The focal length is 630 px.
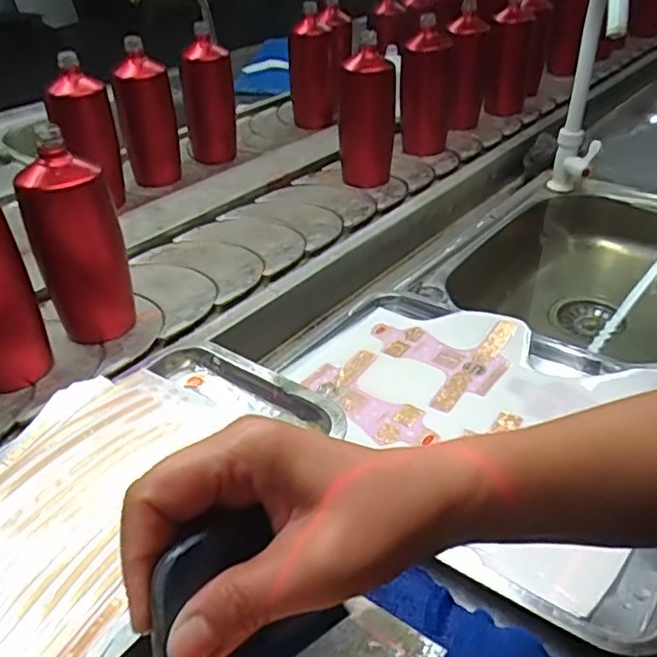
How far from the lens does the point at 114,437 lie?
19.25 inches

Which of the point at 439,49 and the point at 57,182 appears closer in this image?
the point at 57,182

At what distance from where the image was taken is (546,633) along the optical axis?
380mm

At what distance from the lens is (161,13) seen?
1.416 meters

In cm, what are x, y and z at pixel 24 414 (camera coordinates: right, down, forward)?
(-26.7, 7.6, 55.3)

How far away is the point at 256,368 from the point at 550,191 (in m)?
0.674

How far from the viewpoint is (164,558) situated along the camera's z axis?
0.695ft

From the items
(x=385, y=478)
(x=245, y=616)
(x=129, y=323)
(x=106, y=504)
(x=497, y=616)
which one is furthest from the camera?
(x=129, y=323)

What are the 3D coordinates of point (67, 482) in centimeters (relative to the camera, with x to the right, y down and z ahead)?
(-18.9, 11.2, 45.6)

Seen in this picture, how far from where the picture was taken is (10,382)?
23.20 inches

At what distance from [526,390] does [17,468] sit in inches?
17.28

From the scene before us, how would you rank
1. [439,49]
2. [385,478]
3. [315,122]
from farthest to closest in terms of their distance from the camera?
[315,122]
[439,49]
[385,478]

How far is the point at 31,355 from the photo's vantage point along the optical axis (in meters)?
0.597

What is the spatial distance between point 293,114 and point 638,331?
0.789 metres

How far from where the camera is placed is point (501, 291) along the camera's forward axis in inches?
43.97

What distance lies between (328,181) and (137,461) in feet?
2.124

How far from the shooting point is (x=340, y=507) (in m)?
0.213

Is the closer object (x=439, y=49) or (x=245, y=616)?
(x=245, y=616)

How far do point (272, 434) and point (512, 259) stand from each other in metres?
0.877

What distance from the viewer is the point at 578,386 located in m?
0.593

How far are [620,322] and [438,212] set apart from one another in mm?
433

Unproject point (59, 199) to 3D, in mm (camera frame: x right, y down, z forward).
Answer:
(-251, -120, 586)

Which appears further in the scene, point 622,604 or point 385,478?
point 622,604
